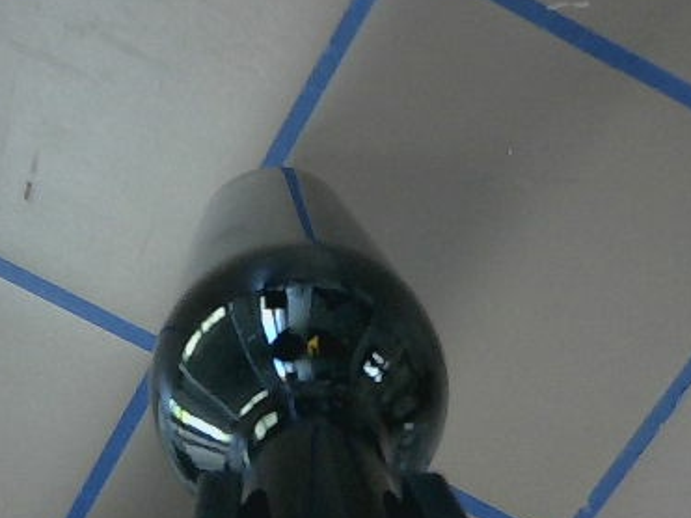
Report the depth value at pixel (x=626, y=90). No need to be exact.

The picture puts pixel (x=626, y=90) at a depth of 42 centimetres.

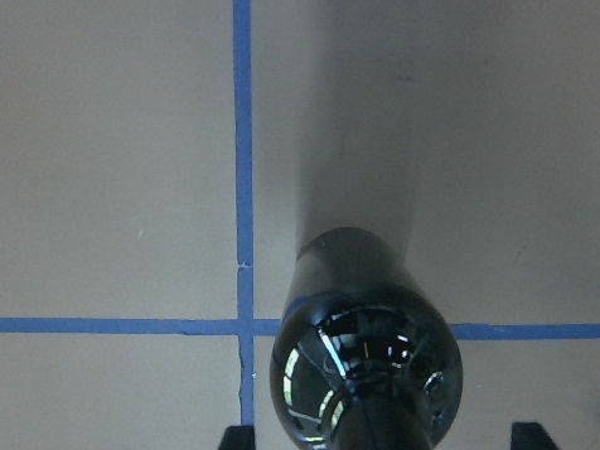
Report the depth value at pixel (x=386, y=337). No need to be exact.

The picture puts pixel (x=386, y=337) at a depth of 20 centimetres.

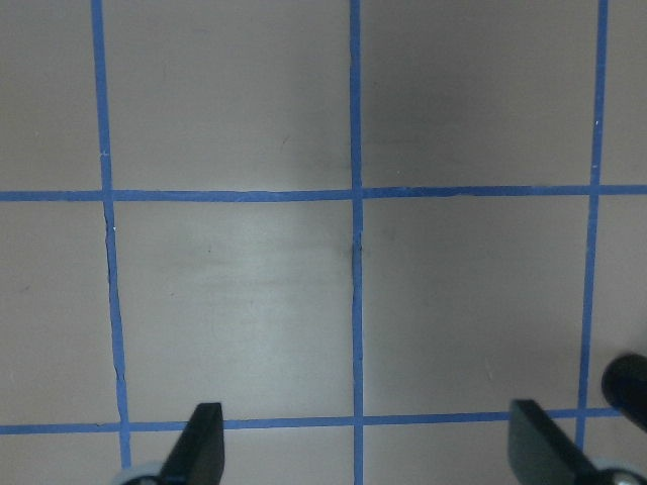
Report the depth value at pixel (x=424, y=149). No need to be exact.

The picture puts pixel (x=424, y=149) at a depth of 46 centimetres.

